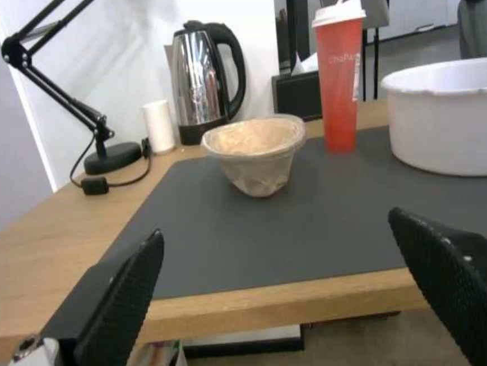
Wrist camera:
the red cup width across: 6.5 cm.
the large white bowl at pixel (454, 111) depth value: 33.5 cm.
